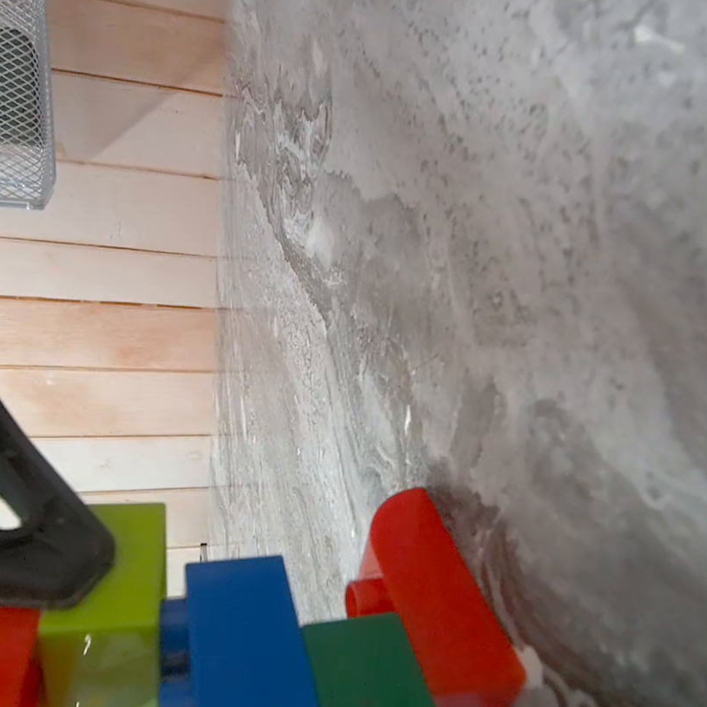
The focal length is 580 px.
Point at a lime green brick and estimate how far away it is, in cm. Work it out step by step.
Position in the image: (96, 641)
Edges: (40, 624), (157, 631)
Apparent size = √((157 - 40)² + (631 - 624)²) = 117 px
True size ≈ 1.8 cm
Distance from the camera = focal length × true size / apparent size = 580 × 1.8 / 117 = 8.9 cm
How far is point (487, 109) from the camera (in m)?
0.111
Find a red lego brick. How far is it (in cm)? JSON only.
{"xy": [414, 576], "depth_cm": 11.5}
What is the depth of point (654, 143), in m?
0.075
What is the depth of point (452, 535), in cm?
12.7
